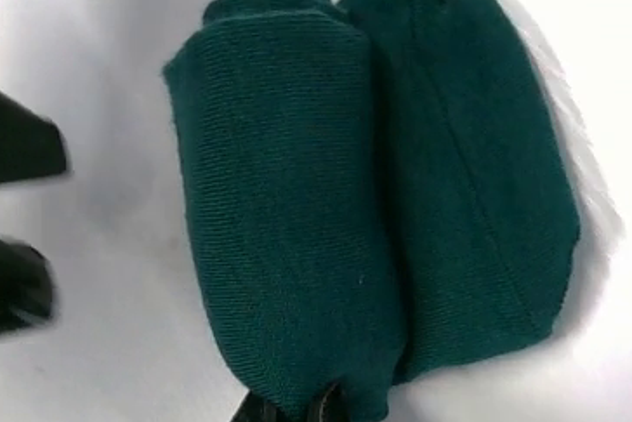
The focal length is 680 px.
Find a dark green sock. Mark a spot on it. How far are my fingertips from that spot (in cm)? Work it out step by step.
Where the fingertips would meet: at (298, 397), depth ≈ 14.9 cm
Dark green sock: at (476, 193), depth ≈ 12.9 cm
Ahead = object depth - fingertip depth = 12.9 - 14.9 = -2.0 cm
Right of the fingertips ≈ 3.4 cm
Down from the fingertips ≈ -4.1 cm
Distance = √(ahead² + right² + down²) = √((-2.0)² + 3.4² + (-4.1)²) = 5.7 cm
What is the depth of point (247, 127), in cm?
12.2
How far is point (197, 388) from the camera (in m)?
0.19
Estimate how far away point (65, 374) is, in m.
0.22
